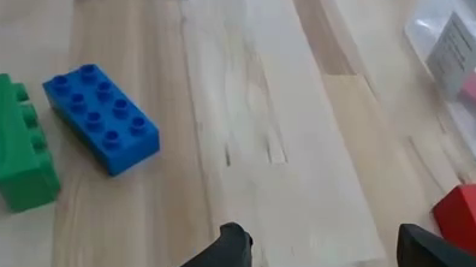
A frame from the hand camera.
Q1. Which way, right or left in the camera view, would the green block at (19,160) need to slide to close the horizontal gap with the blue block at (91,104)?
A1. right

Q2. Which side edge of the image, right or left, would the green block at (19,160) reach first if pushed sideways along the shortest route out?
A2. left

